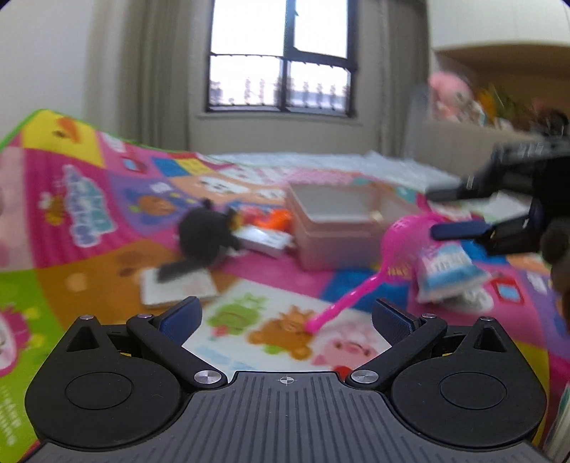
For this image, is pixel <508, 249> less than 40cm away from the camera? yep
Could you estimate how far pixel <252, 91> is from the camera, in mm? 1903mm, roughly.
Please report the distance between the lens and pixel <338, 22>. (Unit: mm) Maybe 1787mm.
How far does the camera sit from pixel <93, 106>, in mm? 990mm or so.
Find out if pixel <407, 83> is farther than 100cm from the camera yep
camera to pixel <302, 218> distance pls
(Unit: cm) 33cm or so.
